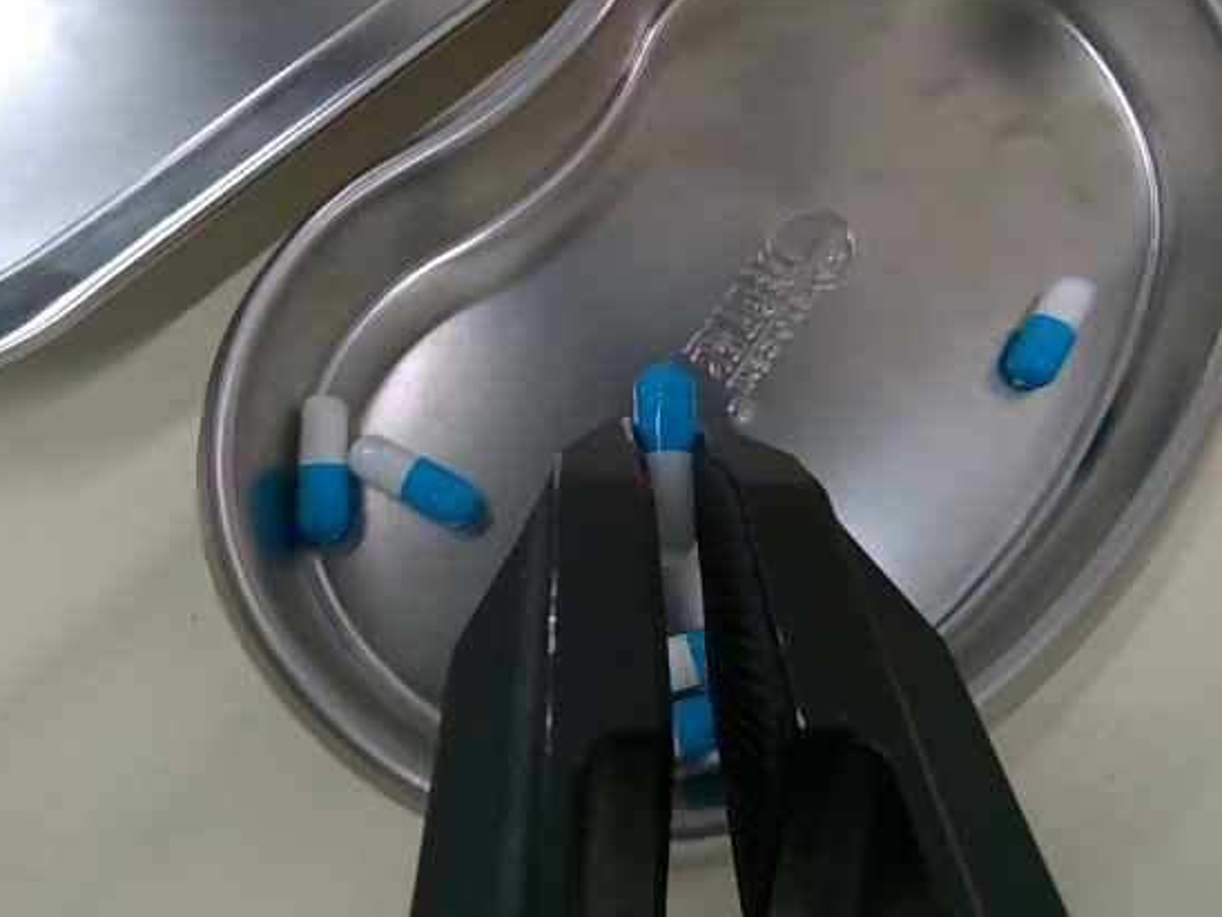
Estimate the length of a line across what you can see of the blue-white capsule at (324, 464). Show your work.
True size ≈ 2.2 cm
Edge pixels: (324, 396), (324, 543)
Size in pixels = 543 - 396 = 147 px
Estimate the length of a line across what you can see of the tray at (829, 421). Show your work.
True size ≈ 11.3 cm
Edge pixels: (504, 79), (1057, 661)
Size in pixels = √((1057 - 504)² + (661 - 79)²) = 803 px
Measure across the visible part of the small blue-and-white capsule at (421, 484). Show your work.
True size ≈ 2.3 cm
Edge pixels: (352, 446), (485, 519)
Size in pixels = √((485 - 352)² + (519 - 446)²) = 152 px
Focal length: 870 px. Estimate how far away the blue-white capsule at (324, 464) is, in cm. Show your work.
Distance from the camera = focal length · true size / size in pixels = 870 · 2.2 / 147 = 13.0 cm
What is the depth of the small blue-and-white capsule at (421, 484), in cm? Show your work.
Distance from the camera = focal length · true size / size in pixels = 870 · 2.3 / 152 = 13.2 cm
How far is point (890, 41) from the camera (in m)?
0.16
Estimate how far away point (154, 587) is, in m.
0.13
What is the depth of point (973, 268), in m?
0.14
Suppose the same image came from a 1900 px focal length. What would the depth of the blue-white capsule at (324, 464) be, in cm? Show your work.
Distance from the camera = focal length · true size / size in pixels = 1900 · 2.2 / 147 = 28.4 cm
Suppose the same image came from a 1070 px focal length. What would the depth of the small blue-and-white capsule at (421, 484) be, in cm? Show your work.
Distance from the camera = focal length · true size / size in pixels = 1070 · 2.3 / 152 = 16.2 cm
